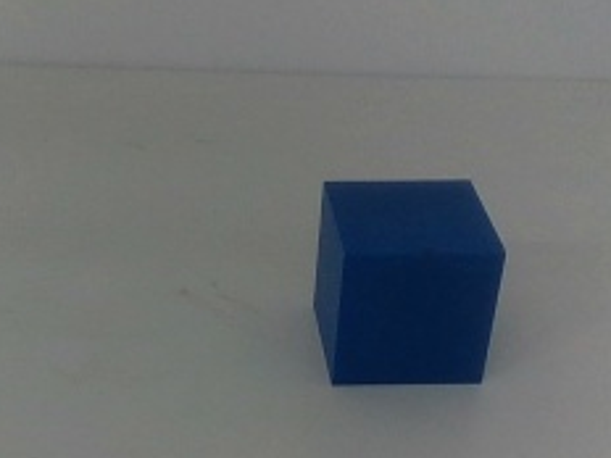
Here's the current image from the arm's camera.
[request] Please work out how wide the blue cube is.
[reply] 6.0 centimeters
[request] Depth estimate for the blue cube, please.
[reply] 37.6 centimeters
